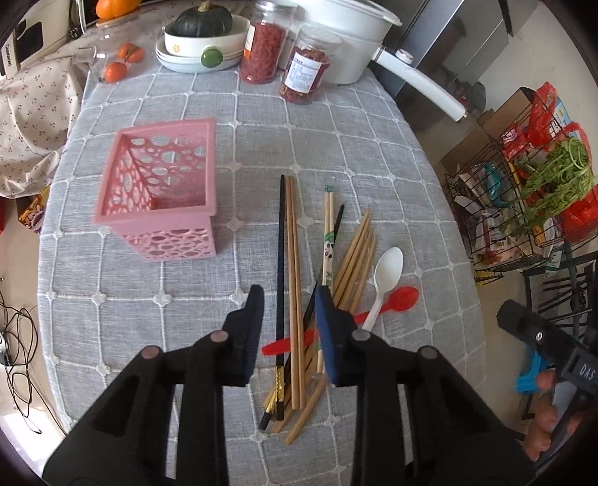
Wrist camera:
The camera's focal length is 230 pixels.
Range to the surface at (253, 224) (cm)? Roughly is fine. 22 centimetres
Give me the range from the camera to the surface at (411, 175). Answer in cm. Roughly is fine. 31 centimetres
How do the surface at (461, 231) and the surface at (224, 262) compare, which is closer to the camera? The surface at (224, 262)
Depth to the surface at (333, 422), please. Answer in cm. Roughly is fine. 16 centimetres
Based on this photo, what's the distance between the surface at (461, 231) and the surface at (333, 422) (cm)? Roughly is fine. 52 centimetres
Taking 50 centimetres as the threshold, is the surface at (451, 128) beyond it from the camera? Yes or no? Yes
Give the depth of the surface at (210, 180) relative to the camera. Answer in cm. Roughly is fine. 12 centimetres
How far apart are the surface at (411, 175) and the surface at (451, 128) in real space, point to point (cm)? Roughly is fine. 136 centimetres
